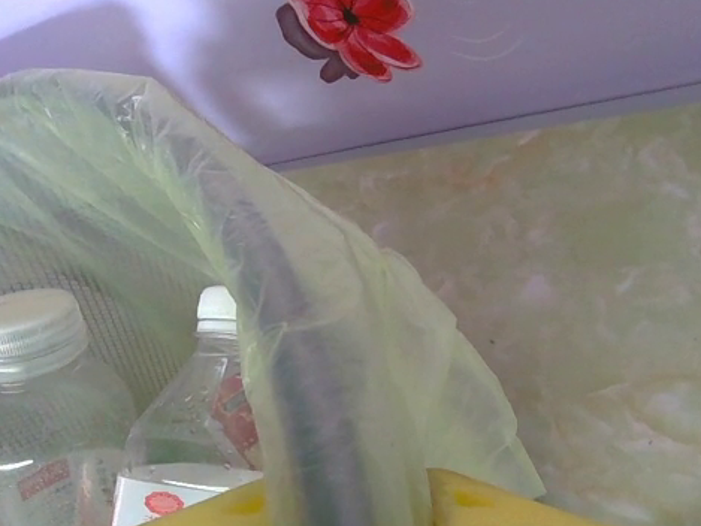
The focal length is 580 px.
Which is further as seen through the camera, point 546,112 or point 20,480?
point 546,112

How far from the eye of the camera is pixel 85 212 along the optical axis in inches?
7.55

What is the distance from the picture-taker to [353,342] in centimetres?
7.4

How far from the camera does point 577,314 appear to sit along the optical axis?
338 millimetres

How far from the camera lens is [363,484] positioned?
68 mm

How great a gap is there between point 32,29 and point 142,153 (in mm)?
386

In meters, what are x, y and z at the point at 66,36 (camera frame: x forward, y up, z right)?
(0.406, 0.159, -0.199)

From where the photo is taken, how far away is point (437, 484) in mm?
82

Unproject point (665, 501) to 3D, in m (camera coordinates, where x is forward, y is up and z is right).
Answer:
(0.283, -0.118, 0.156)

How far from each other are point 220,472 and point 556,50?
0.317 metres

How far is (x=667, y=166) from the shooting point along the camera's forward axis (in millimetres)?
346

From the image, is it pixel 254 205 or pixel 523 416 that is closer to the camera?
pixel 254 205

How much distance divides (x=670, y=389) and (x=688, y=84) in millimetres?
194

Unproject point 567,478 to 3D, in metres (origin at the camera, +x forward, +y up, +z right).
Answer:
(0.307, -0.115, 0.116)

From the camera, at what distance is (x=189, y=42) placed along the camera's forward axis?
39.8 centimetres

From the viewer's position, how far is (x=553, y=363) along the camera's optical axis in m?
0.333

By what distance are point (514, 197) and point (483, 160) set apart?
0.129 feet

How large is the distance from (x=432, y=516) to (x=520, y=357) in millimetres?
284

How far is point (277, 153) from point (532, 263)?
24.7 centimetres

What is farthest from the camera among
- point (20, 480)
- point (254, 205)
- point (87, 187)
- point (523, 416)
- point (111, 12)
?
point (111, 12)

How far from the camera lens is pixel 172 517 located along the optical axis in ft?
0.244

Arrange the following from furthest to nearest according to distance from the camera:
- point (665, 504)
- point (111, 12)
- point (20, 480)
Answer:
point (111, 12) → point (665, 504) → point (20, 480)
